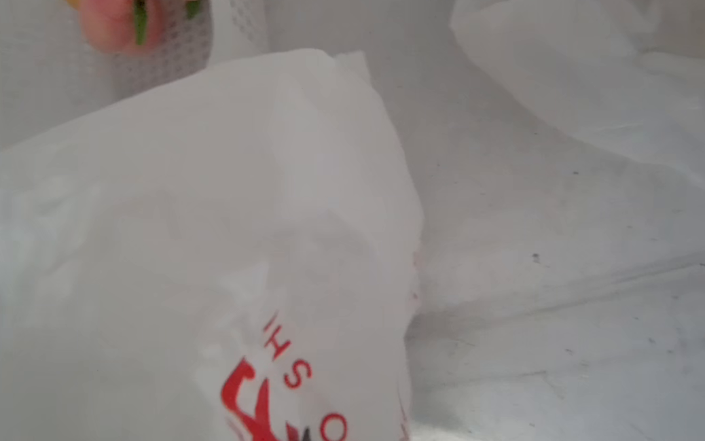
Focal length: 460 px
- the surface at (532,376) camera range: 28.5cm.
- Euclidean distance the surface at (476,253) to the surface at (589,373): 8.5cm.
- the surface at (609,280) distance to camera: 26.9cm.
